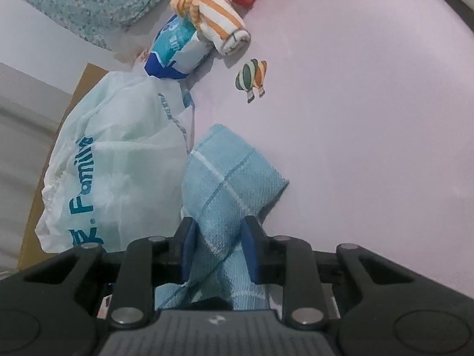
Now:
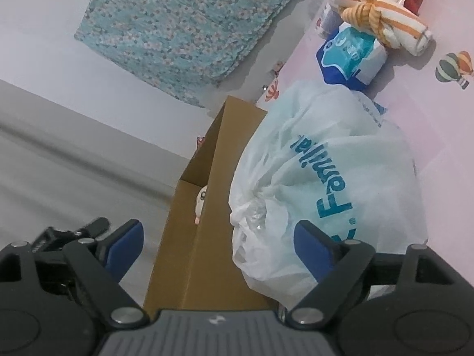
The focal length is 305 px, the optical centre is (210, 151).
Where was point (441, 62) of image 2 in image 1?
[245, 67]
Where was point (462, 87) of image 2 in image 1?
[248, 100]
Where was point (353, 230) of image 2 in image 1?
[94, 229]
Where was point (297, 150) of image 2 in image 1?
[80, 145]
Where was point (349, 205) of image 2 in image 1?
[91, 207]
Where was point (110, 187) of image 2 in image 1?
[17, 129]
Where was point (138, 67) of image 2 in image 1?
[51, 8]
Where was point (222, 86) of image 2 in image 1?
[131, 31]
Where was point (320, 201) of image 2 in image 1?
[72, 200]
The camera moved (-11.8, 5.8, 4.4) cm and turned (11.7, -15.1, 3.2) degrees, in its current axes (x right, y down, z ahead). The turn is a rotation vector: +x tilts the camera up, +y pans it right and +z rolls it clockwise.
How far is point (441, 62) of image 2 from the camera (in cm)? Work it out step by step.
Same point in image 1: (245, 67)
Lens distortion: too large to triangulate
Estimated depth ≈ 21.5 cm
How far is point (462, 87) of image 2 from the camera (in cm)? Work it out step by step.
Same point in image 1: (248, 100)
Lens distortion: too large to triangulate
Estimated depth ≈ 18.5 cm
